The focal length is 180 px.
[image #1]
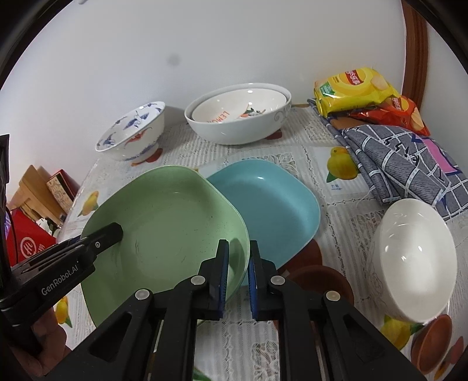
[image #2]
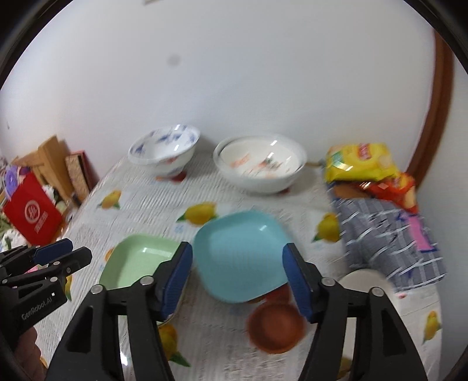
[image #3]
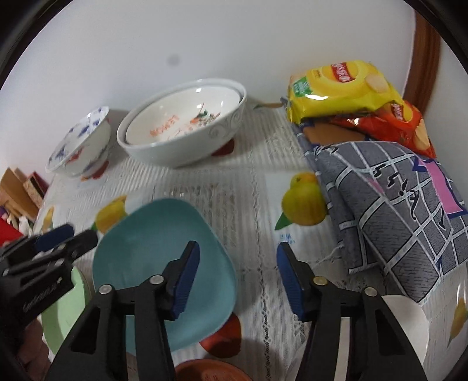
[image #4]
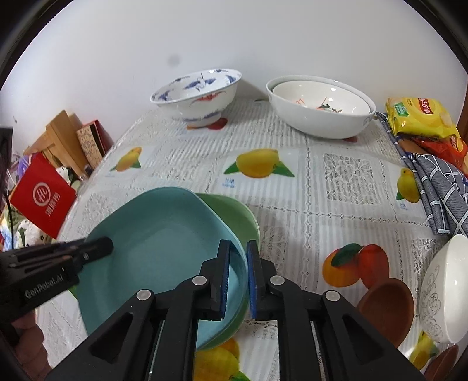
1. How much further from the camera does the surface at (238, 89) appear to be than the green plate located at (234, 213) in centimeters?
22.1 centimeters.
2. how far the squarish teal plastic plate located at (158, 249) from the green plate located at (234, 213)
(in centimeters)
7.9 centimeters.
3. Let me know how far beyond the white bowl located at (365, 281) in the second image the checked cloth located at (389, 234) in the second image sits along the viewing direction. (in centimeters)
6.8 centimeters.
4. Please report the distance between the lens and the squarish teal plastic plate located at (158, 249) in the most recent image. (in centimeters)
15.1 centimeters.
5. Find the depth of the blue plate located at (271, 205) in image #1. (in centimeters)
21.1 centimeters.
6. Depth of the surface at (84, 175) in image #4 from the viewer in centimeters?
46.7 centimeters.
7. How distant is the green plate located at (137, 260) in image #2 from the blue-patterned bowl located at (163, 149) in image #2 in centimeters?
32.3 centimeters.
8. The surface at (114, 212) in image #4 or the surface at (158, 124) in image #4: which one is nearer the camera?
The surface at (114, 212) in image #4.
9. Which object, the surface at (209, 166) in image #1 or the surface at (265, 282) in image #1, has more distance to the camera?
The surface at (209, 166) in image #1.
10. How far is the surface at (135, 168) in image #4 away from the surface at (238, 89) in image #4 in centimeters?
28.9 centimeters.
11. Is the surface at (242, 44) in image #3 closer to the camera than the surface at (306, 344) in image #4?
No.
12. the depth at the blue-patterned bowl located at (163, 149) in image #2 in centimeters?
46.5 centimeters.
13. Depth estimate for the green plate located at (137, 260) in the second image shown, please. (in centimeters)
25.6 centimeters.
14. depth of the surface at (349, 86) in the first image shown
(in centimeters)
25.2 centimeters.
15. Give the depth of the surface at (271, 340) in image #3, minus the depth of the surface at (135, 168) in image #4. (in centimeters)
-15.9 centimeters.
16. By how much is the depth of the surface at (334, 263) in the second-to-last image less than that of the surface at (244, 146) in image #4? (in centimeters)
12.2 centimeters.
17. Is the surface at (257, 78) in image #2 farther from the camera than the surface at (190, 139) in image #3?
Yes.
